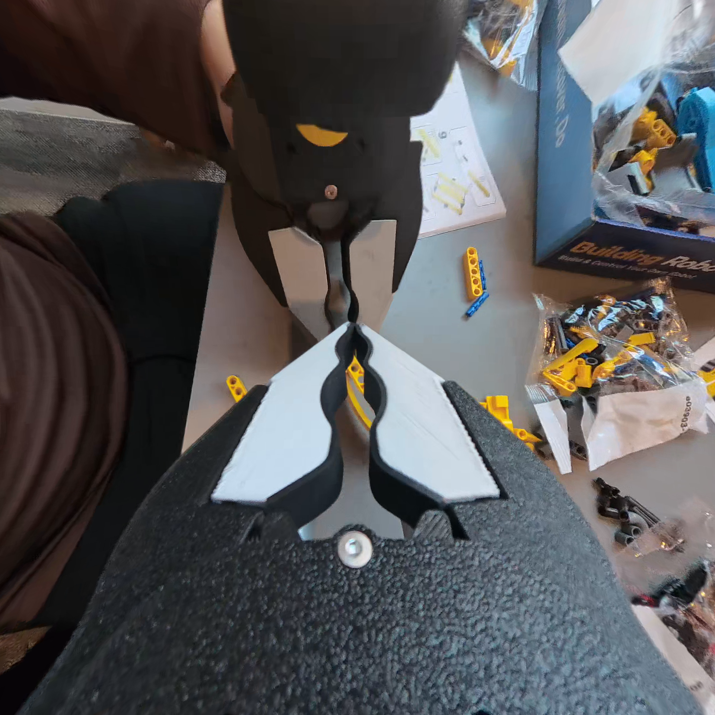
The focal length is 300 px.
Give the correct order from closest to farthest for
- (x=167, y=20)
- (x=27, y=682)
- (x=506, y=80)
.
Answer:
(x=167, y=20), (x=506, y=80), (x=27, y=682)

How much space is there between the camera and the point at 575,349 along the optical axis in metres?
0.218

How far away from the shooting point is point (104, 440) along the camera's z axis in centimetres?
26.2

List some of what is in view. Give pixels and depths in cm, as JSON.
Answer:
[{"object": "curved yellow strip", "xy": [355, 402], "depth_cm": 20.5}, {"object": "blue cardboard box", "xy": [572, 162], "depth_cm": 21.1}]

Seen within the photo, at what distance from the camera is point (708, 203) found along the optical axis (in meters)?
0.170

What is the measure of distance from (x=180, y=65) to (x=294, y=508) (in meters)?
0.233

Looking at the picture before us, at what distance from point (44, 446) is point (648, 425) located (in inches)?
16.20

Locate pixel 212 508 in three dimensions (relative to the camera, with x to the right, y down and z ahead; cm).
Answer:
(-3.0, 3.1, 6.2)

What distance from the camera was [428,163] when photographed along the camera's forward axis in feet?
0.804

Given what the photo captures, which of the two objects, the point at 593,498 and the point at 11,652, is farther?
the point at 11,652

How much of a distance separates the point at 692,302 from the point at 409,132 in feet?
0.941

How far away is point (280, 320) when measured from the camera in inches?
8.49

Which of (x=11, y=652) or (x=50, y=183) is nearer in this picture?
(x=11, y=652)

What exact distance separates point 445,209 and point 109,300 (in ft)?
1.085

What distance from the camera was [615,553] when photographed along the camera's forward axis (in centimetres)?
20.9

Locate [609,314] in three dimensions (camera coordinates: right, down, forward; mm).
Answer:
(183, -31, 219)

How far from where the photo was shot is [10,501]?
19.7 cm

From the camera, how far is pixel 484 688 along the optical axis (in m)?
0.038
